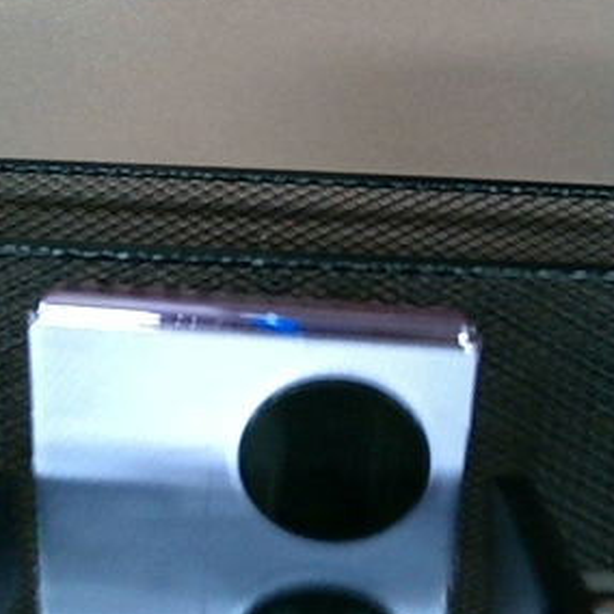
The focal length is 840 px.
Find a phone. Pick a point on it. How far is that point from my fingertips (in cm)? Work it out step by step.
Where the fingertips would meet: pixel (259, 500), depth ≈ 16.4 cm
Phone: pixel (249, 461), depth ≈ 14.2 cm
Forward = object depth - fingertip depth = 14.2 - 16.4 = -2.2 cm
Right of the fingertips ≈ 0.0 cm
Down from the fingertips ≈ -1.4 cm
Total distance = √(forward² + right² + down²) = √((-2.2)² + 0.0² + (-1.4)²) = 2.6 cm
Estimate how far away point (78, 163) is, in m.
0.21
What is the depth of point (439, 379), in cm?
13.9
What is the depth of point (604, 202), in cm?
21.4
